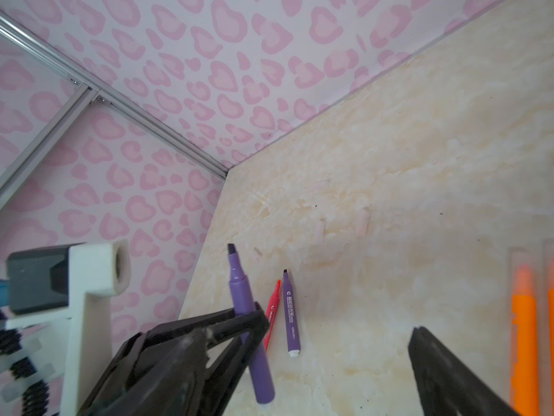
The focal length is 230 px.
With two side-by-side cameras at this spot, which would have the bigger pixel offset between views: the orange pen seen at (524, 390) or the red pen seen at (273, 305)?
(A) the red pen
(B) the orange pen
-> (B)
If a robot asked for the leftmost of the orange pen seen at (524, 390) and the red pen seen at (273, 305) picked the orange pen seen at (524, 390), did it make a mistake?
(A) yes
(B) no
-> (A)
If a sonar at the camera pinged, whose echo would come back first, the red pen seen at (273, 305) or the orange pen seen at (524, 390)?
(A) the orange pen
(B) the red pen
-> (A)
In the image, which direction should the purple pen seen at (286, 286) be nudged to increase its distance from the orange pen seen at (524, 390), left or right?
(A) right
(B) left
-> (B)
